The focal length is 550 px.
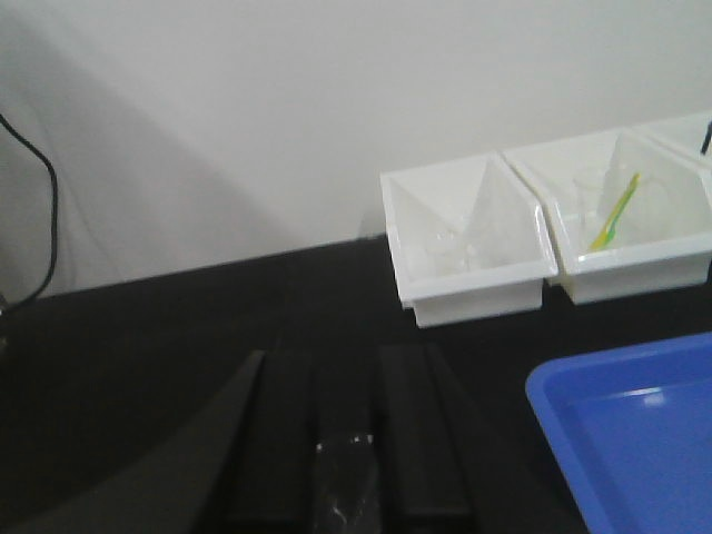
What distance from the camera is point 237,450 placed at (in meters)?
0.079

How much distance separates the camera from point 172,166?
0.785 meters

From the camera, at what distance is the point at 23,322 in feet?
2.690

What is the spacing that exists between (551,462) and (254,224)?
0.540m

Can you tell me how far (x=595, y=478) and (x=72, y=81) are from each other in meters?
0.749

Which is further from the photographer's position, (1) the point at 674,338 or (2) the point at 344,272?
(2) the point at 344,272

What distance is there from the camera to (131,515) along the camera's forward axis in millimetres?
62

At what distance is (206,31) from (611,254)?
0.548m

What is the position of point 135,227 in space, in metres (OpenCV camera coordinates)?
(-0.315, -0.026, 0.828)

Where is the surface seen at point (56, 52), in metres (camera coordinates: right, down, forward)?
(-0.378, -0.253, 0.724)

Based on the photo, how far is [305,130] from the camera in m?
0.759

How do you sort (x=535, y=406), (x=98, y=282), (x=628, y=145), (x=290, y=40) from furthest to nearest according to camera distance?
(x=98, y=282), (x=290, y=40), (x=628, y=145), (x=535, y=406)

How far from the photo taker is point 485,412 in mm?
459

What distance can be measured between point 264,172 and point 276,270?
142 mm

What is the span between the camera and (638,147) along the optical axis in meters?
0.640

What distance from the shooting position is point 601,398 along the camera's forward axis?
44.2cm

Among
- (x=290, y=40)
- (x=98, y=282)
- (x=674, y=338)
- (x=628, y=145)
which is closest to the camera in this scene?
(x=674, y=338)

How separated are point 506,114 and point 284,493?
735mm

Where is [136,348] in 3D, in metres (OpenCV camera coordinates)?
(-0.256, 0.128, 0.679)

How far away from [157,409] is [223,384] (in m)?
0.069

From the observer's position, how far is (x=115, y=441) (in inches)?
21.03

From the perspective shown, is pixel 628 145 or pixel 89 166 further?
pixel 89 166
